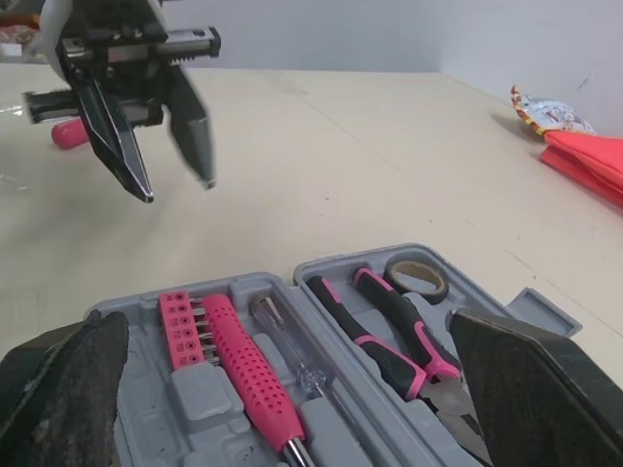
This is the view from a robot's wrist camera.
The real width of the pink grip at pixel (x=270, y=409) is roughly 2.0 cm.
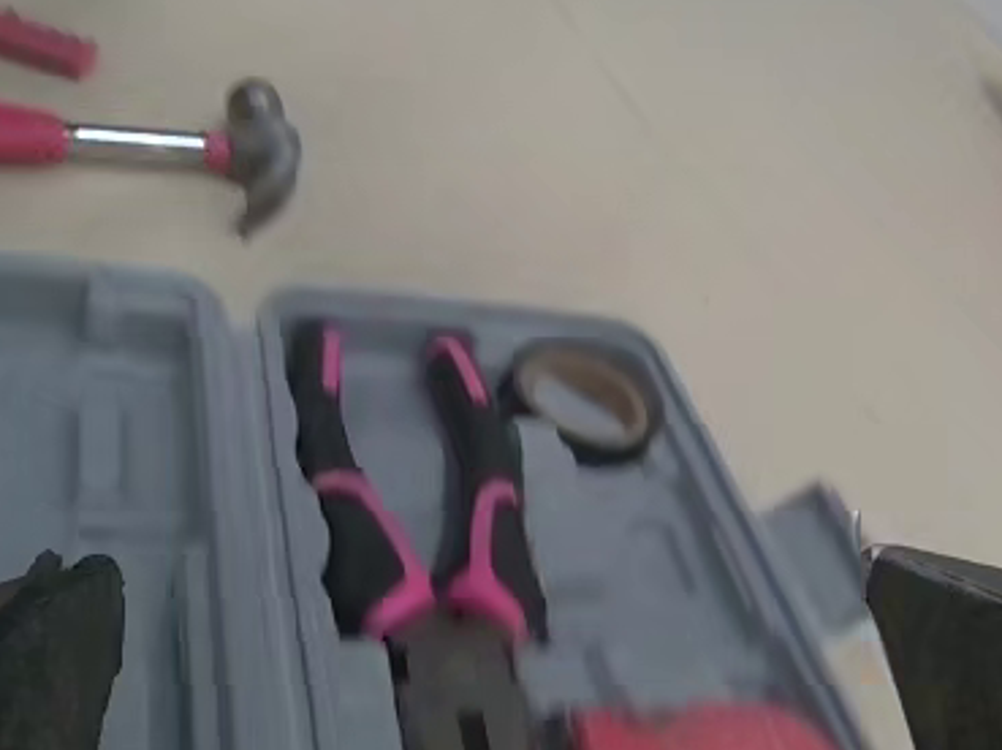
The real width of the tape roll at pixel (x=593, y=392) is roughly 4.5 cm.
